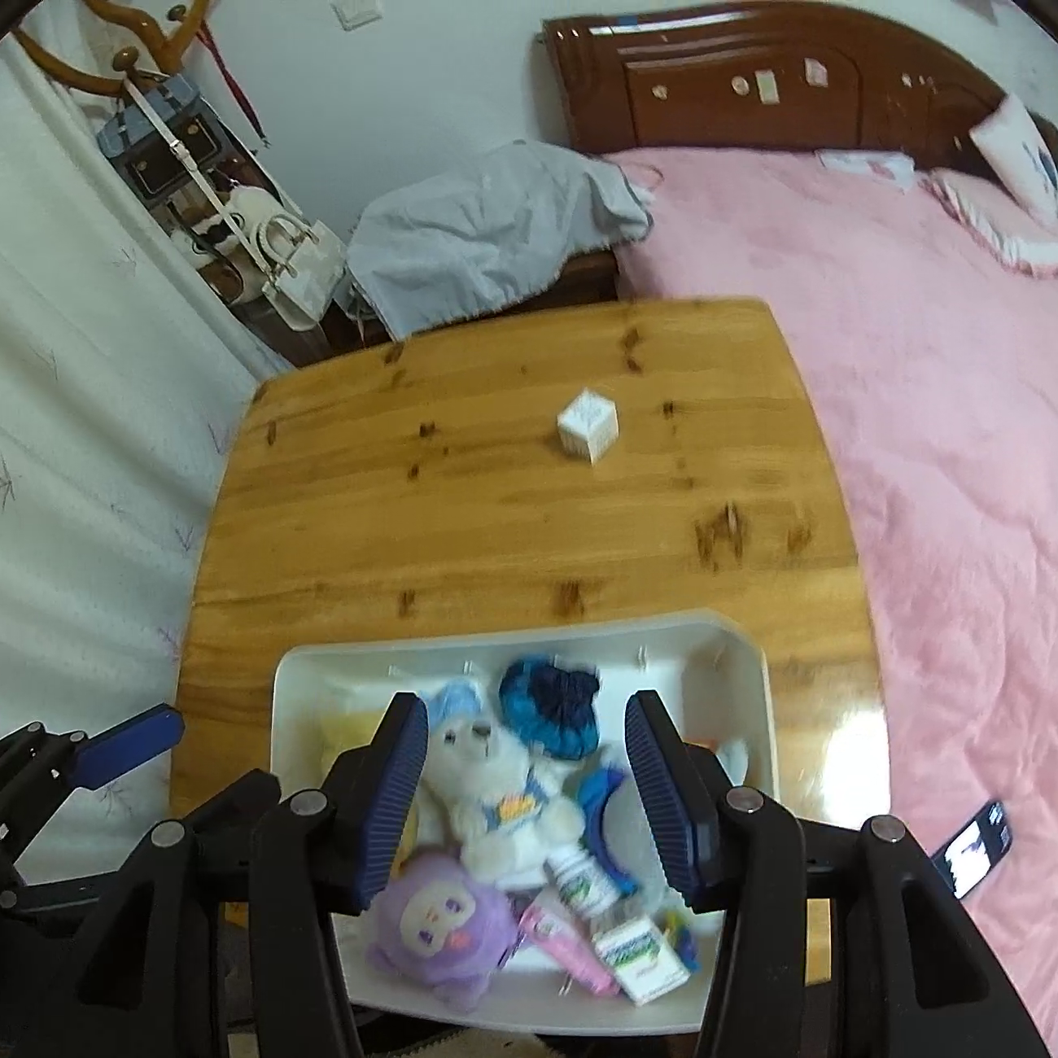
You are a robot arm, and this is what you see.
- A case fits the small white box located at (590,427) snugly. Would there be room to spare if the grey cloth located at (472,240) were put in it instead?
- no
- If an opening were sized for the grey cloth located at (472,240) but the small white box located at (590,427) needed to pass through, would it be too wide or too narrow?
- too wide
